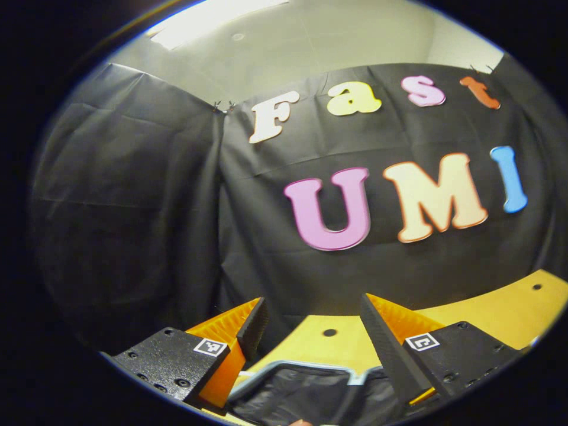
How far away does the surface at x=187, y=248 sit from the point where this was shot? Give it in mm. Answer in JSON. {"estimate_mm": 793}
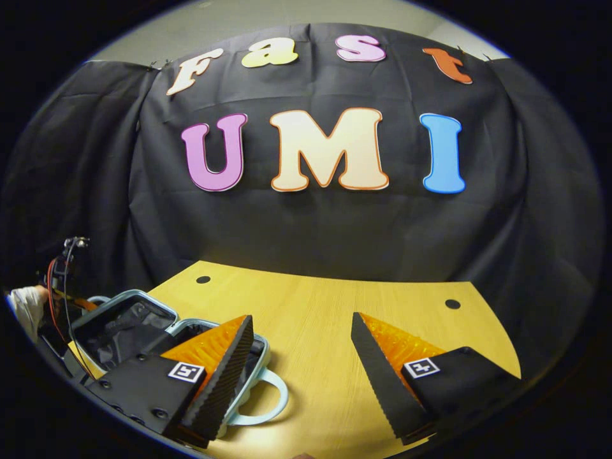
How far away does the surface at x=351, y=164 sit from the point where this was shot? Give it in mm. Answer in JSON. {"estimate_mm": 594}
